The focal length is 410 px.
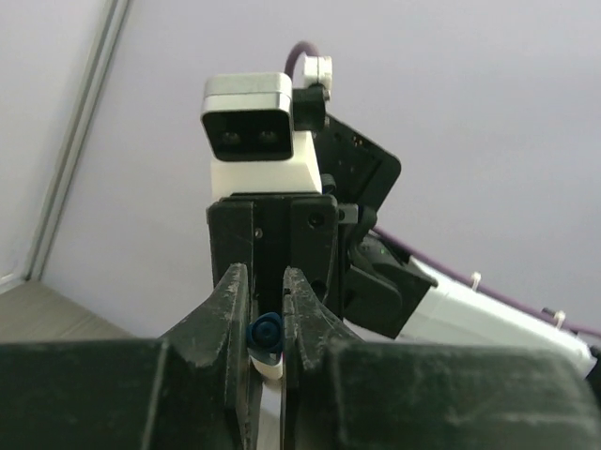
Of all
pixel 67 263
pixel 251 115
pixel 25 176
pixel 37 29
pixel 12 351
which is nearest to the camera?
pixel 12 351

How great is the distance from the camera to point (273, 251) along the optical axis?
0.199 metres

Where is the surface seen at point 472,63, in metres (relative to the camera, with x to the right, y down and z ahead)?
(0.263, -0.248, 0.641)

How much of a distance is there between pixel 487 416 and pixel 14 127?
2.337ft

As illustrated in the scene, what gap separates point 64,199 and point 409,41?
690mm

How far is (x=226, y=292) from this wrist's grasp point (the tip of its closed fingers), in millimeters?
37

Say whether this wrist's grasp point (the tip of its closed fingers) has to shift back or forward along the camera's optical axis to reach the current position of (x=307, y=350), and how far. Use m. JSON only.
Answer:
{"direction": "back", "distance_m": 0.074}

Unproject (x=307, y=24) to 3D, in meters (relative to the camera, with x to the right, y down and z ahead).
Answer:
(0.010, -0.324, 0.658)

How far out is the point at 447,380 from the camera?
0.033 meters

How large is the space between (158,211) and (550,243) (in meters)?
0.683

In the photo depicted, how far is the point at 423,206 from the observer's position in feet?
2.283

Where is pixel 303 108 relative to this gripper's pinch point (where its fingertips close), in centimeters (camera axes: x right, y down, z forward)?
(1.5, -7.3, 4.0)

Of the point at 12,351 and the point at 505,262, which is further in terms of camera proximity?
the point at 505,262

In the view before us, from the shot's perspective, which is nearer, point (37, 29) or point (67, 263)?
point (37, 29)

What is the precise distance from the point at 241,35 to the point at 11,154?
413 mm

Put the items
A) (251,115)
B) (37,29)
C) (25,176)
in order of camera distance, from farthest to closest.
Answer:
1. (25,176)
2. (37,29)
3. (251,115)

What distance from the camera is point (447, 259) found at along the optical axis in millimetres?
710

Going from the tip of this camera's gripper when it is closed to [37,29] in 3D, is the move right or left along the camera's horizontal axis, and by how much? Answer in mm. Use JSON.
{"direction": "left", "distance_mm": 349}

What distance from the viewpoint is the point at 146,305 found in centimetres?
80.5

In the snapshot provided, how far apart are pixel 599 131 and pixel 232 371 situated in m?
0.744

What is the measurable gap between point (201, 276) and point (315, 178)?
1.987 feet

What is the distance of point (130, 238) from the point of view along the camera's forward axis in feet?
2.553

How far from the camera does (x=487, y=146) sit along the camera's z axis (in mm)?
664

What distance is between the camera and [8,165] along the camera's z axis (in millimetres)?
594

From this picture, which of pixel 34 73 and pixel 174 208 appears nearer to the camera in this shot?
pixel 34 73

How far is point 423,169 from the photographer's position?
0.683 m

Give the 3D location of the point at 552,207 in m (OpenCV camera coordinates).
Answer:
(0.399, -0.027, 0.671)
